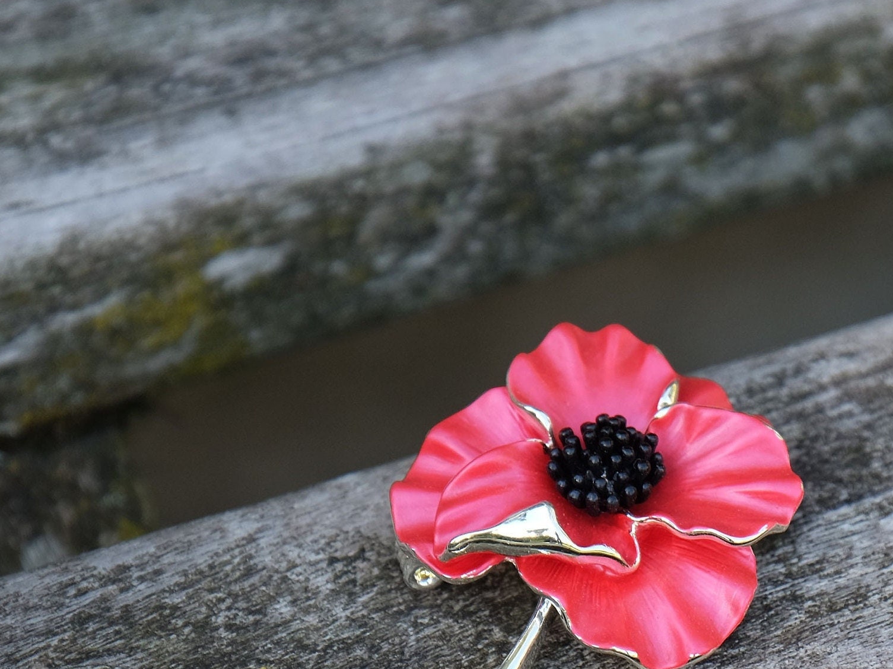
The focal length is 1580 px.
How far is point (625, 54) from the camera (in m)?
0.220
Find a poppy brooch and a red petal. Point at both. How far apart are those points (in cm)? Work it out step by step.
Poppy brooch: at (589, 518), depth ≈ 17.0 cm
Red petal: at (652, 595), depth ≈ 16.9 cm
Offset in the image plane ≈ 1.1 cm
Depth offset = 17.0 - 16.9 = 0.1 cm
Straight-line distance = sqrt(offset in the image plane^2 + depth offset^2) = sqrt(1.1^2 + 0.1^2) = 1.1 cm
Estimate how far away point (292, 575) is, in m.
0.175
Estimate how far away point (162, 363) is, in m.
0.214
